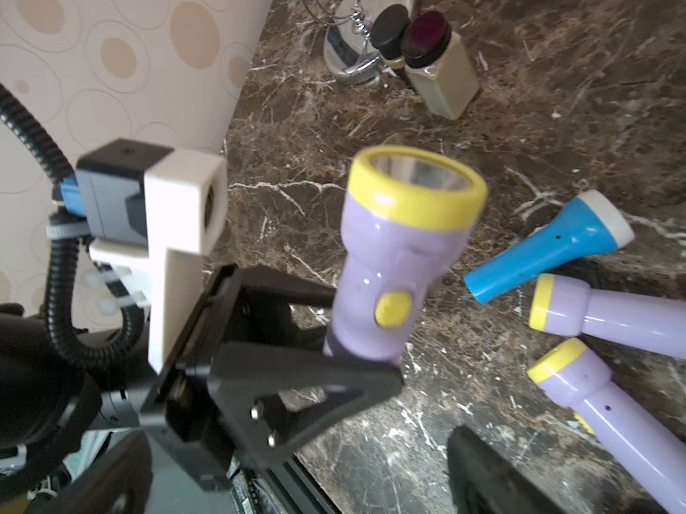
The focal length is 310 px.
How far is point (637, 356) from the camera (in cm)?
24.2
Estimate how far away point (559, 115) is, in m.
0.298
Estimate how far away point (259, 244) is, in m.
0.549
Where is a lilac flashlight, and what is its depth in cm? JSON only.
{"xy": [643, 447], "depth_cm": 21.0}
